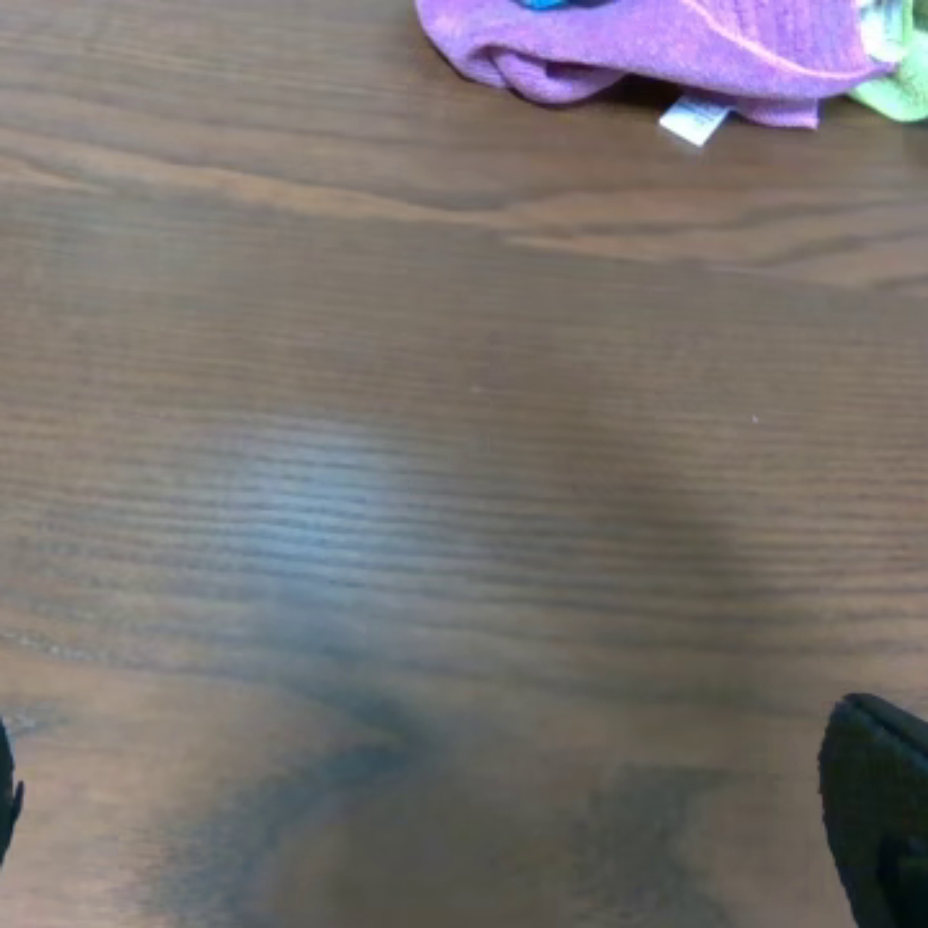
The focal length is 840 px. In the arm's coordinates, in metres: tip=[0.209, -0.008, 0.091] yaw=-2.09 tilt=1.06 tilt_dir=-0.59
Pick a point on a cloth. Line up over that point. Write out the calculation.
Cloth: pixel (772, 52)
Going straight down, the gripper lands at: (342, 902)
Offset right in the picture ≈ 0.152 m
Offset up in the picture ≈ 0.296 m
Picture right, in the arm's axes = (cos(yaw), sin(yaw)) = (cos(-2.09), sin(-2.09)) = (-0.496, -0.868)
Picture up, in the arm's axes = (-sin(yaw), cos(yaw)) = (0.868, -0.496)
Move = offset right × picture right + offset up × picture up = 0.152 × (-0.496, -0.868) + 0.296 × (0.868, -0.496) = (0.182, -0.279) m
Target = tip + move = (0.209, -0.008) + (0.182, -0.279) = (0.391, -0.287) m
Distance to move = √(0.182² + (-0.279)²) = 0.333 m
Lined up already (within 0.02 m)? 0.333 ≥ 0.02, so no
